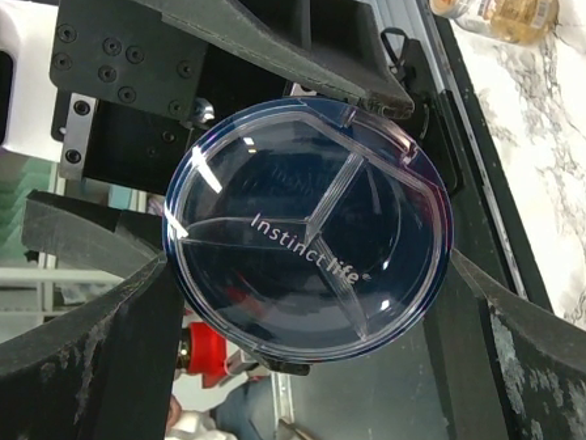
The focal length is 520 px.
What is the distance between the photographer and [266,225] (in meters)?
0.12

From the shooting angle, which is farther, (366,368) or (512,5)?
(366,368)

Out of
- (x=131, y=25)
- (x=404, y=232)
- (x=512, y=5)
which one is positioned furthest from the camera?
(x=512, y=5)

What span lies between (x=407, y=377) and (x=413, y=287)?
454mm

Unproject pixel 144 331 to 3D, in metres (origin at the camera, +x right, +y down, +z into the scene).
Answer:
(-0.028, 0.021, 0.102)

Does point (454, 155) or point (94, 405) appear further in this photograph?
point (454, 155)

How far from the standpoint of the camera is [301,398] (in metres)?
0.80

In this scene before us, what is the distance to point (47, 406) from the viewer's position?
0.229ft

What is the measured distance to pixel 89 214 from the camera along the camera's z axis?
195 mm

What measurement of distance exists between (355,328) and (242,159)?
0.05 m

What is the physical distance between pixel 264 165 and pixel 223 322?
40 mm

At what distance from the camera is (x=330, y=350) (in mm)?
127

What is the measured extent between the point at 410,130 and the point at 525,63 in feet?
0.45

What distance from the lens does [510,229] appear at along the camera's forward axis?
0.42 m

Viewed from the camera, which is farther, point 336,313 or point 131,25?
point 131,25

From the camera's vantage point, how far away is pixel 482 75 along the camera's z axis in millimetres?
464

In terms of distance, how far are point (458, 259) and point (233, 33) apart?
0.09 meters

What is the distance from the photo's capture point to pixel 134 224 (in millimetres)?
193

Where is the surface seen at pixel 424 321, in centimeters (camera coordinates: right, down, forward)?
(13.5, 10.3, 52.2)

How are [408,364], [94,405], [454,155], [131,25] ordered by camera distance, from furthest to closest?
[408,364] > [454,155] > [131,25] > [94,405]

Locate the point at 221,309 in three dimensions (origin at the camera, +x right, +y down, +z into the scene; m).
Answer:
(-0.017, 0.022, 0.129)

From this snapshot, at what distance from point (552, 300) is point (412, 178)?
1.043 ft

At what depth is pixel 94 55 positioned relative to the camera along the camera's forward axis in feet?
0.59
